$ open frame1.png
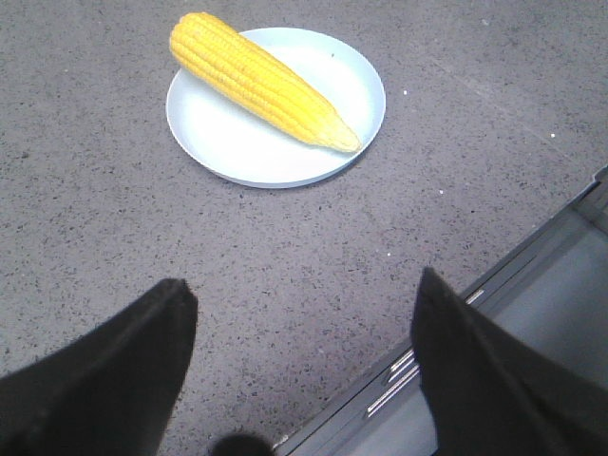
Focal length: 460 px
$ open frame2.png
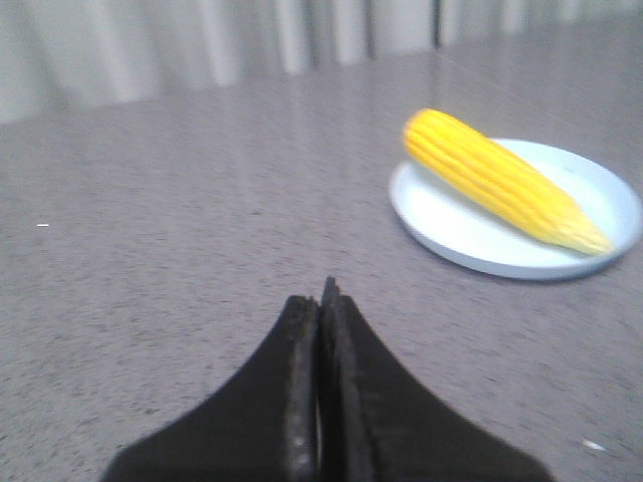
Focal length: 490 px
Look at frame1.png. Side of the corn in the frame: left.
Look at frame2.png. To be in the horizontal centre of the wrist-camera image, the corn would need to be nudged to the left.
